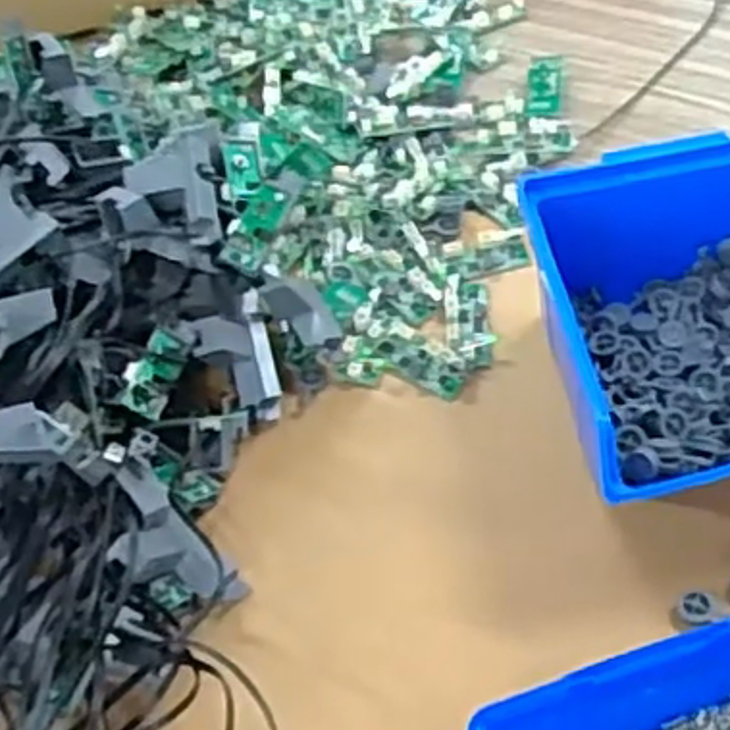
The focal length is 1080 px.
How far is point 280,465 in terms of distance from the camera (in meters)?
0.415

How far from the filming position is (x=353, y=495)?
40.4cm

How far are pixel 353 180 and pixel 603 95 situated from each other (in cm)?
13.8

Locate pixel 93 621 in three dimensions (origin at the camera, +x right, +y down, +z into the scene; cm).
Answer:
(-8.0, 7.8, 34.4)

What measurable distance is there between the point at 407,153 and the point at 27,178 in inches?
6.46

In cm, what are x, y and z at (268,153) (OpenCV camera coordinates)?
(-4.1, -9.5, 50.7)

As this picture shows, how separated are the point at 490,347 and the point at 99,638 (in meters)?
0.177

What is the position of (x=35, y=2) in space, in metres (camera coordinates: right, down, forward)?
(-0.170, -0.191, 0.623)

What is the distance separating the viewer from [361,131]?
519 mm

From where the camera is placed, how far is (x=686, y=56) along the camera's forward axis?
54.4 cm

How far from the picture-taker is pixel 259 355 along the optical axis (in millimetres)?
425

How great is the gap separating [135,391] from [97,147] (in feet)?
0.372

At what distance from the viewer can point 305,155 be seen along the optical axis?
1.651ft

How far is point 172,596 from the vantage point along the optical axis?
37.5cm

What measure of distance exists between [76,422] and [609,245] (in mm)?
210

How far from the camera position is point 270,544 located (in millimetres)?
394

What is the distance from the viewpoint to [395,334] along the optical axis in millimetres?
434

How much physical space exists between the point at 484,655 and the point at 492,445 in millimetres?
84
